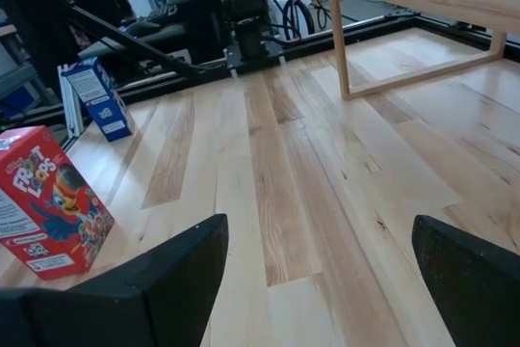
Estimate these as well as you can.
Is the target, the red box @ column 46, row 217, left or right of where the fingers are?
left
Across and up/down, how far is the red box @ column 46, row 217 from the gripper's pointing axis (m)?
left: 0.221 and down: 0.070
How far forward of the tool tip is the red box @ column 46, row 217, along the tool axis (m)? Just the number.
0.138
